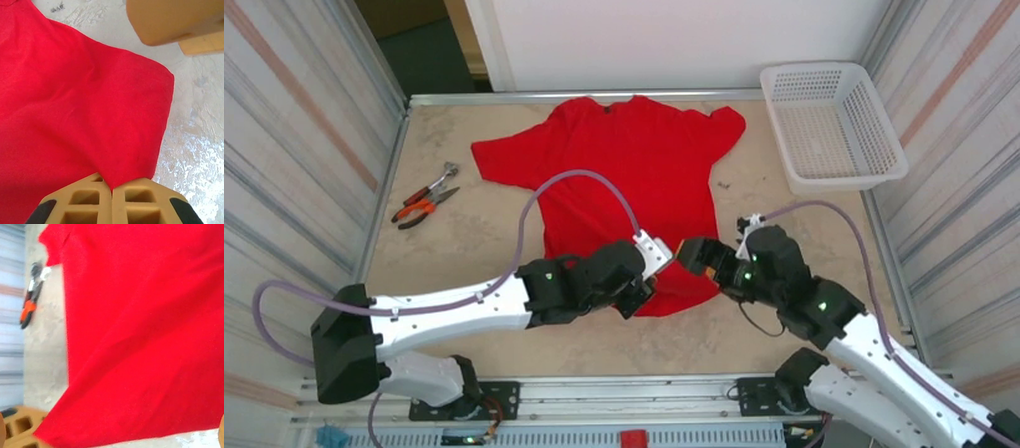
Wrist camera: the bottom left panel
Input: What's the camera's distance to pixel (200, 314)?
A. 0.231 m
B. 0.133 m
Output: A
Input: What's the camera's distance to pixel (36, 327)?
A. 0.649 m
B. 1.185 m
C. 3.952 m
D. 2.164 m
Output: A
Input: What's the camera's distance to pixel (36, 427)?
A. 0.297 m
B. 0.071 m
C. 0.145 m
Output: C
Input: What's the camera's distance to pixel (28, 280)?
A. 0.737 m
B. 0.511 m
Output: A
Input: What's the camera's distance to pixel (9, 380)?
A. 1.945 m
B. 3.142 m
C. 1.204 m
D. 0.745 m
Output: D
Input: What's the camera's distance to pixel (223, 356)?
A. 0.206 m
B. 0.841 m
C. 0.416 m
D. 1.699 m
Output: A
